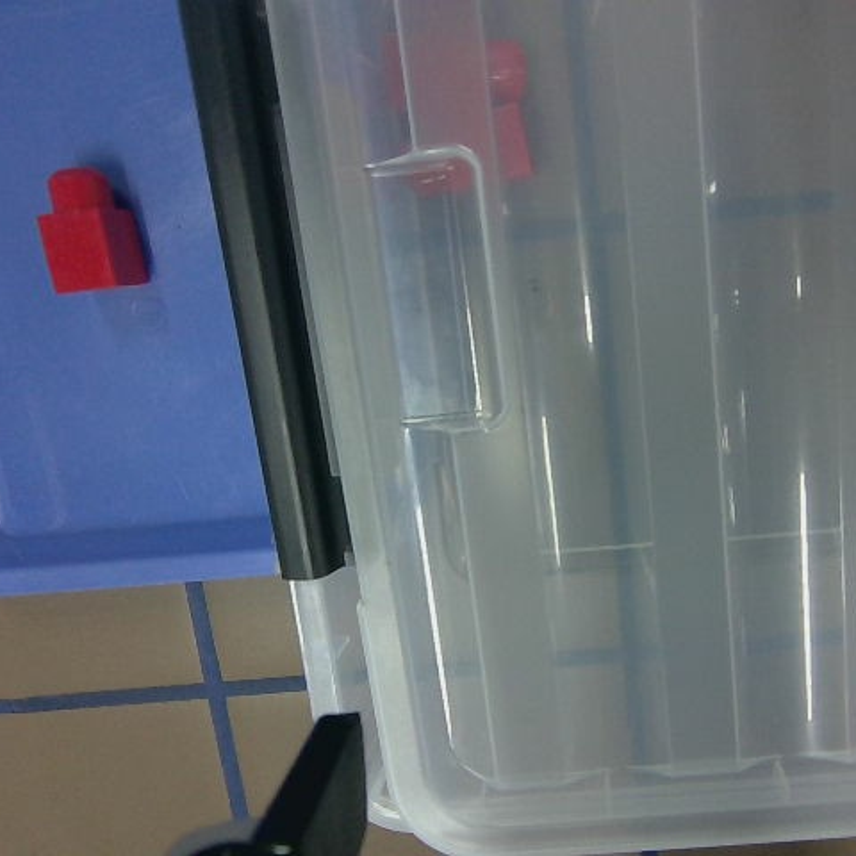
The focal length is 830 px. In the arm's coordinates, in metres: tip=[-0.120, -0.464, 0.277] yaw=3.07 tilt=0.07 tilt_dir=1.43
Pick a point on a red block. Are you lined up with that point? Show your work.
Red block: at (91, 232)
Spot straight below the gripper: (576, 442)
Error right in the picture ≈ -0.229 m
Error up in the picture ≈ 0.111 m
Picture right, in the arm's axes = (cos(yaw), sin(yaw)) = (cos(3.07), sin(3.07)) = (-0.997, 0.072)
Picture up, in the arm's axes = (-sin(yaw), cos(yaw)) = (-0.072, -0.997)
Move = error right × picture right + error up × picture up = -0.229 × (-0.997, 0.072) + 0.111 × (-0.072, -0.997) = (0.220, -0.127) m
Goal = tip + move = (-0.120, -0.464) + (0.220, -0.127) = (0.100, -0.591) m
Length of the move = √(0.220² + (-0.127)²) = 0.254 m
Lined up (within 0.02 m)? 0.254 ≥ 0.02, so no
